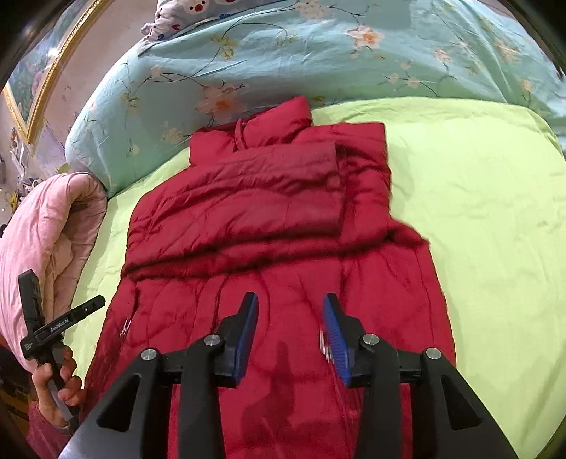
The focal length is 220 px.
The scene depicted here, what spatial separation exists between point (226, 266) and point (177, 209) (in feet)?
0.364

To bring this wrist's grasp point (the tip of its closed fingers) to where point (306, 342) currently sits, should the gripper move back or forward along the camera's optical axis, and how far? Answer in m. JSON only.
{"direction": "forward", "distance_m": 0.030}

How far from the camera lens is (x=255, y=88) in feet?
1.098

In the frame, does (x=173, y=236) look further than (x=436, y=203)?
Yes

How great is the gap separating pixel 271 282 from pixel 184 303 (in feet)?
0.399

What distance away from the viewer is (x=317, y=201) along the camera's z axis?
0.201m

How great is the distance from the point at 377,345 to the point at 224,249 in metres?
0.191

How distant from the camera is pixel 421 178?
0.237 metres

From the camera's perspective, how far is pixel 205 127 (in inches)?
16.46

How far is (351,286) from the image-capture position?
0.171m

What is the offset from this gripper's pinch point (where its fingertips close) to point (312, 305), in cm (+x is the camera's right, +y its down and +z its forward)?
(2.0, 1.6, 4.4)

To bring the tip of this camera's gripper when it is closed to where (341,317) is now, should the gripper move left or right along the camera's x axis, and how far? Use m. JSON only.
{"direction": "right", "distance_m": 0.024}

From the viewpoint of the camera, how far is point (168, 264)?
25.9 cm

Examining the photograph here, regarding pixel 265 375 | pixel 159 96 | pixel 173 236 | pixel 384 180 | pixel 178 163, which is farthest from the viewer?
pixel 178 163

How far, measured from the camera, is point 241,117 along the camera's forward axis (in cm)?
40.1

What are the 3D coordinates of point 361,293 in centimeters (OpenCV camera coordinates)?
(6.0, 4.1, 16.4)

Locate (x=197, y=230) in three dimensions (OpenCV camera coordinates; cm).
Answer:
(-10.3, -1.3, 23.8)

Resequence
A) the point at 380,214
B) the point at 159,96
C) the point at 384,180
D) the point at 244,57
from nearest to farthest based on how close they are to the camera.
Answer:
the point at 380,214 → the point at 384,180 → the point at 244,57 → the point at 159,96

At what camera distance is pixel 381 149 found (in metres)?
0.222

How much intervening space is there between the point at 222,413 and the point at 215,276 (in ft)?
0.511

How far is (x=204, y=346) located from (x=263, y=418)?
0.112m

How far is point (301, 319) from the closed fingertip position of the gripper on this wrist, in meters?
0.053

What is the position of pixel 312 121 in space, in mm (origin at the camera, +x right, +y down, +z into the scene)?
(48, -223, 359)

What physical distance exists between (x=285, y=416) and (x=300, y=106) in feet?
1.375

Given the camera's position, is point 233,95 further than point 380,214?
Yes

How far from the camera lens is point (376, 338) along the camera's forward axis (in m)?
0.074

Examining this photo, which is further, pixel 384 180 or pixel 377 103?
pixel 377 103
